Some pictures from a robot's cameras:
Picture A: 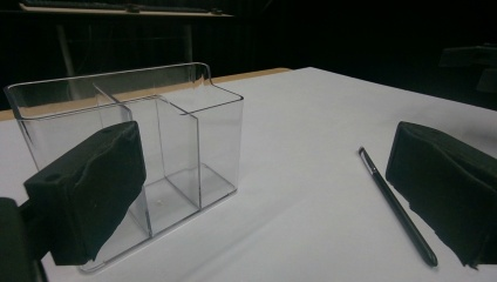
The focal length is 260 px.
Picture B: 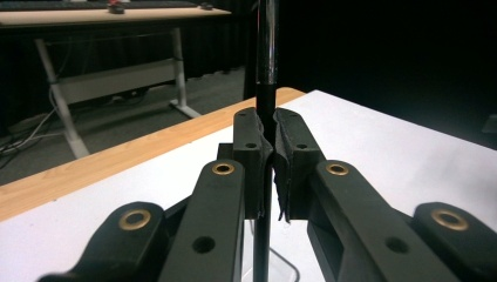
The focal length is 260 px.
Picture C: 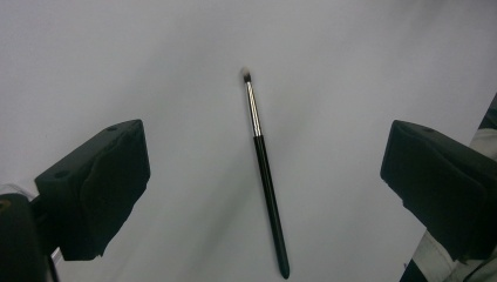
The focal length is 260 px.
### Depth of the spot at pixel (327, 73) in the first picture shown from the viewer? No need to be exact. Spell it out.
sixty-seven centimetres

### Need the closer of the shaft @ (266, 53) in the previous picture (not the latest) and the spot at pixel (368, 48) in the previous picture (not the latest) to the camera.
the shaft @ (266, 53) in the previous picture (not the latest)

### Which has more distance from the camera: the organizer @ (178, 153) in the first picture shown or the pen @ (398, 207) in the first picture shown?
the pen

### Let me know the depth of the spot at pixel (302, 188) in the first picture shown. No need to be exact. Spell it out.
twenty-four centimetres

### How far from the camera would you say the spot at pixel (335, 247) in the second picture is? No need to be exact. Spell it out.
seven centimetres

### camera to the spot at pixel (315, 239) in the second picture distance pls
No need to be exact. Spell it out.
eight centimetres

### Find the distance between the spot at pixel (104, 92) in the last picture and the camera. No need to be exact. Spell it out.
nineteen centimetres

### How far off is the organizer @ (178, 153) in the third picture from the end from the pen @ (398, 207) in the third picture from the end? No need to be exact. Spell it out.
eighteen centimetres

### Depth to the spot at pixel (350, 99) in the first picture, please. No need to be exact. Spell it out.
forty-nine centimetres

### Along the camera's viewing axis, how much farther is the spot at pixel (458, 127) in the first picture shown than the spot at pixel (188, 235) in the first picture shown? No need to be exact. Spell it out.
twenty-two centimetres

